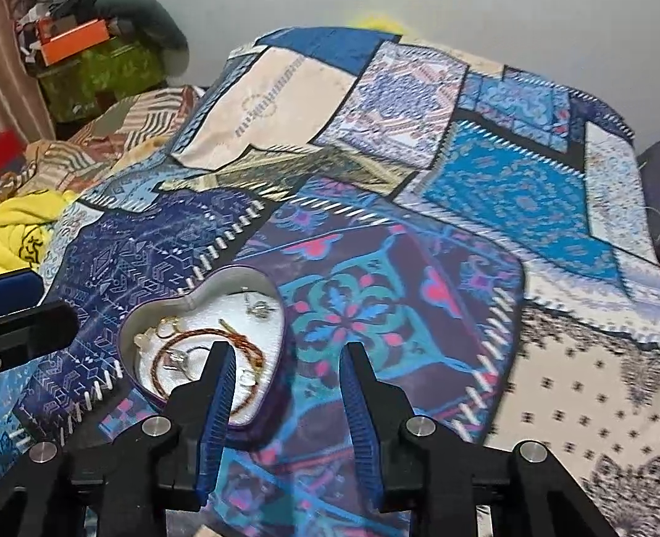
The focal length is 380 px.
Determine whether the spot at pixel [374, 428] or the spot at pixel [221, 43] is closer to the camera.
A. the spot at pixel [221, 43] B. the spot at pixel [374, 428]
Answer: B
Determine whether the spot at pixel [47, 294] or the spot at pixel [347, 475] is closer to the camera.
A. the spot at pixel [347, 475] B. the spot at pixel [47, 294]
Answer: A
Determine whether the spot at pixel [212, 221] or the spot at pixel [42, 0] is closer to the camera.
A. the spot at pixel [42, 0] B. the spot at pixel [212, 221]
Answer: B
